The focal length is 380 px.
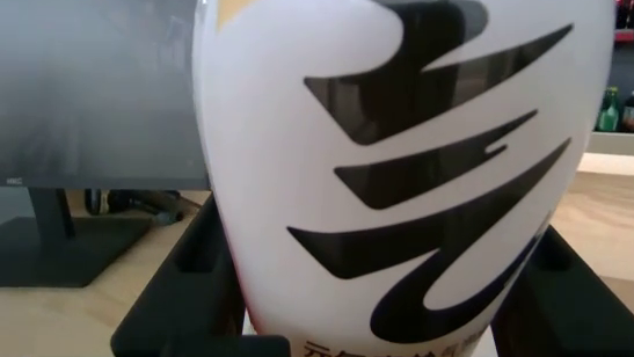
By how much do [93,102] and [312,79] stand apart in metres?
0.523

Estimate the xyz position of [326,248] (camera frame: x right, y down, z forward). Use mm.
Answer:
(2, 12, 62)

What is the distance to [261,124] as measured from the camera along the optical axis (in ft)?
0.180

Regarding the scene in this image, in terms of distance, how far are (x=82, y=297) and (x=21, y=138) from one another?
223mm

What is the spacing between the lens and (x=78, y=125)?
1.594 feet

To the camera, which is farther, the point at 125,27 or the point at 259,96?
the point at 125,27

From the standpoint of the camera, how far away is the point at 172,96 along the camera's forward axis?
47.4 cm

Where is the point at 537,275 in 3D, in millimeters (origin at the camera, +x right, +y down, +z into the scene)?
(45, 20, 76)

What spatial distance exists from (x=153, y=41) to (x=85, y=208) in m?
0.363

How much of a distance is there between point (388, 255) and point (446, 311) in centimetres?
1.9

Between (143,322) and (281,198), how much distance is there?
1.38 inches

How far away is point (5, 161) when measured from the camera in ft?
1.637

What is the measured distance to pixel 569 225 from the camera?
45.6 centimetres

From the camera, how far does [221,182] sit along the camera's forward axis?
0.217ft

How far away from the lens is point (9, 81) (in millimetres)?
493

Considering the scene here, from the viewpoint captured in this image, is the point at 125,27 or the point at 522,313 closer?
the point at 522,313

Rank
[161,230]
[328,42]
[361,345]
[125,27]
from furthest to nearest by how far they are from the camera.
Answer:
[161,230]
[125,27]
[361,345]
[328,42]

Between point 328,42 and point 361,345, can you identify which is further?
point 361,345

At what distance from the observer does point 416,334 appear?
7.2 centimetres

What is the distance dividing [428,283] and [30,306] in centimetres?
51.6

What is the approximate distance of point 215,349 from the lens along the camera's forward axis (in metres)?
0.062

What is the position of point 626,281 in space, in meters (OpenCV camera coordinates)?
(0.385, 0.128, 0.451)

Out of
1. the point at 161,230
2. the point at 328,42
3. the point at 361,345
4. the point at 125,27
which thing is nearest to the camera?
the point at 328,42
